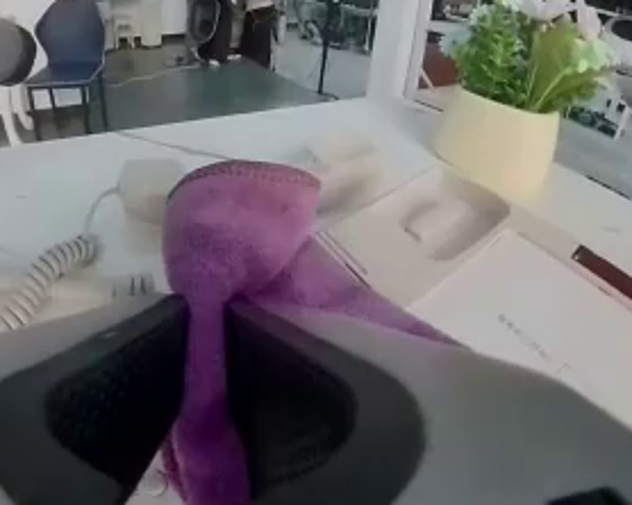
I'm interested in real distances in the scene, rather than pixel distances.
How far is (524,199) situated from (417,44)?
1895 millimetres

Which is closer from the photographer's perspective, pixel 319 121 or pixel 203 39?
pixel 319 121

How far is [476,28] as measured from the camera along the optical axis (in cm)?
30.6

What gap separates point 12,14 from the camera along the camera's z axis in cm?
114.5

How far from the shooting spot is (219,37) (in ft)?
10.32

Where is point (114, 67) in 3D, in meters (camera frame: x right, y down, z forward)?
(-2.176, -1.953, 2.924)

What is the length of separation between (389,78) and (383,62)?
109 millimetres

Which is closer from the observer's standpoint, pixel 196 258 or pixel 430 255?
pixel 196 258

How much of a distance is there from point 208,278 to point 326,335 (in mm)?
39

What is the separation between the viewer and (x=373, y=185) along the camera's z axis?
0.919 feet

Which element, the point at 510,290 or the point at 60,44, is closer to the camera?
the point at 510,290

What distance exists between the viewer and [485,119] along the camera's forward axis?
31.3 cm

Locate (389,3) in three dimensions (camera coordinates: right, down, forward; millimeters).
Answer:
(517, -1367, 1675)

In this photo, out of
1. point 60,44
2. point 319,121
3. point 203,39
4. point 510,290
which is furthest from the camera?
point 203,39

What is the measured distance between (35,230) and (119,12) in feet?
15.81

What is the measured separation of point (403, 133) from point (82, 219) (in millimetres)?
364

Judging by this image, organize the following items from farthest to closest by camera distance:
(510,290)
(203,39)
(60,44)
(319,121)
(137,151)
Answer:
(203,39), (60,44), (319,121), (137,151), (510,290)

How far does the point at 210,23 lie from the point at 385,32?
2.32 metres

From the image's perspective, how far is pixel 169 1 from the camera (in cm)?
348.3

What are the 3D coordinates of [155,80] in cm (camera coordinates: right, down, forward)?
(-149.9, -159.1, 272.8)

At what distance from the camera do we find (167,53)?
11.704 feet

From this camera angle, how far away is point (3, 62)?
72 millimetres

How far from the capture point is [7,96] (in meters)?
1.19
